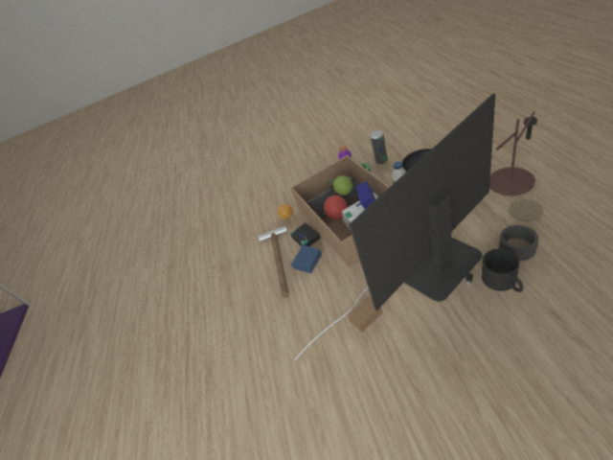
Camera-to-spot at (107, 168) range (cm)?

231.5 cm

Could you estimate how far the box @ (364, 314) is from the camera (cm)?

101.2 cm

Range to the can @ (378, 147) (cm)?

145.2 cm

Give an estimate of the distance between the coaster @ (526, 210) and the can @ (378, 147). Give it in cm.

57.5 cm

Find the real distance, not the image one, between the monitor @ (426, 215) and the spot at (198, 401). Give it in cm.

80.4 cm

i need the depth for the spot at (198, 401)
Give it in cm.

102.2 cm

